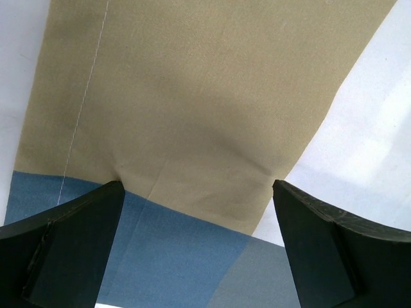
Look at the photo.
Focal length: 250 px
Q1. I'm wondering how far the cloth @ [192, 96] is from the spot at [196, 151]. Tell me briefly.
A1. Estimated: 0.031m.

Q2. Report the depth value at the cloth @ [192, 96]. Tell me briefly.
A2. It's 0.129m away.

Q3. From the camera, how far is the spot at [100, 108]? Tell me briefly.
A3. Around 0.126m.

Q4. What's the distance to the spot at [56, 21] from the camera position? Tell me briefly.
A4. Its depth is about 0.109m.

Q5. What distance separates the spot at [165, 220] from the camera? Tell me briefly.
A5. 0.159m.

